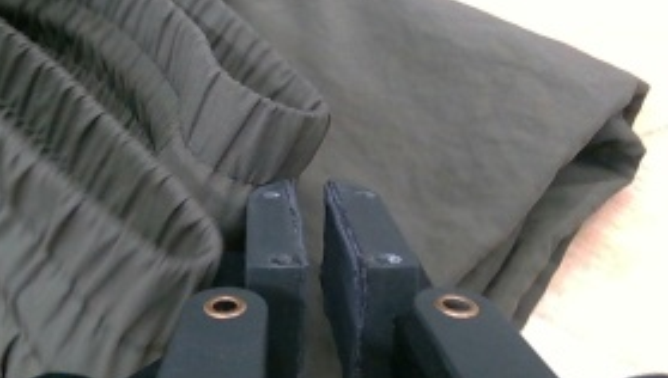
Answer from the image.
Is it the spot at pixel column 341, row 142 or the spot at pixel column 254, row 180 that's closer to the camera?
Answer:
spot at pixel column 254, row 180
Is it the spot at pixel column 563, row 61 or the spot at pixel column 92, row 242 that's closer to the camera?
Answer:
spot at pixel column 92, row 242
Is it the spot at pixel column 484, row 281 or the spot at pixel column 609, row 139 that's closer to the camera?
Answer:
spot at pixel column 484, row 281
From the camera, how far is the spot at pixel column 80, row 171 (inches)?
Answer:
4
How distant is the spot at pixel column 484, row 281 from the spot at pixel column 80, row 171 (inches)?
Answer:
4
